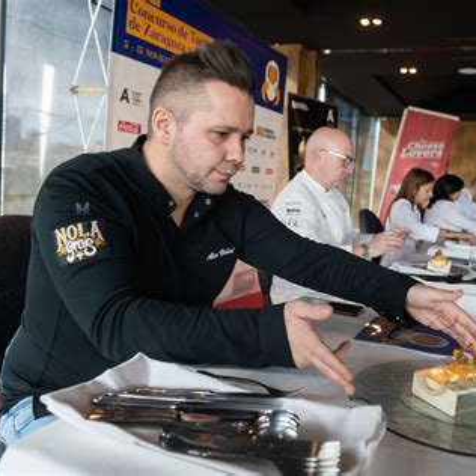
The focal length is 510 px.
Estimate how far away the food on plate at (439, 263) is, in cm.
193.3
